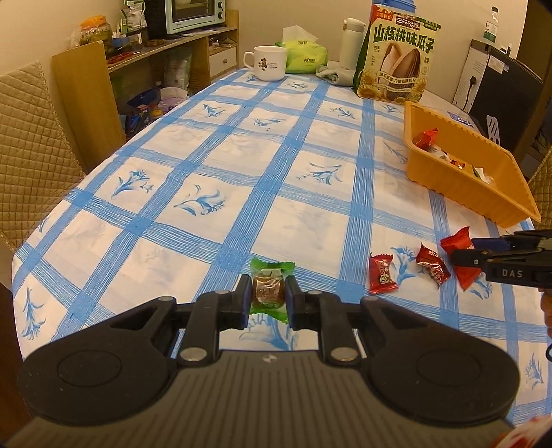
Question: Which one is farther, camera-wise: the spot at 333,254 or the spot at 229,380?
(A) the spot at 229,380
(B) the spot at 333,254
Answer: (B) the spot at 333,254

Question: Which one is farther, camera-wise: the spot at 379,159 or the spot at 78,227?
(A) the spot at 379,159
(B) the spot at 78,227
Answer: (A) the spot at 379,159

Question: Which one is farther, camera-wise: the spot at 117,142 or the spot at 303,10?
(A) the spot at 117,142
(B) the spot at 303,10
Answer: (B) the spot at 303,10

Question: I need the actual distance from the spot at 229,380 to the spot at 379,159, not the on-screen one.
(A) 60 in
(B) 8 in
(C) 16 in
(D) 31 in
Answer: (C) 16 in

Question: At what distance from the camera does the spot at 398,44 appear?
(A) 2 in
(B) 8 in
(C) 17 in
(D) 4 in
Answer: (C) 17 in

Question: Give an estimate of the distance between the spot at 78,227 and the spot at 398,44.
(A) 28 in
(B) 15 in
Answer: (A) 28 in

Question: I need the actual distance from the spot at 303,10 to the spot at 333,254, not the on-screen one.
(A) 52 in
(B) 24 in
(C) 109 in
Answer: (A) 52 in

